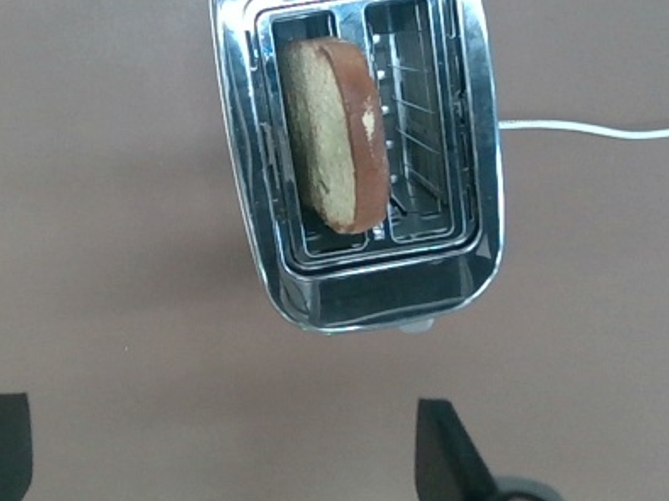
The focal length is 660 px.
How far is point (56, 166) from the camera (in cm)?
55.7
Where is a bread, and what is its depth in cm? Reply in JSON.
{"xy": [331, 92], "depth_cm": 32.5}
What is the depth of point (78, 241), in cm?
57.0
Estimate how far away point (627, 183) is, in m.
0.572
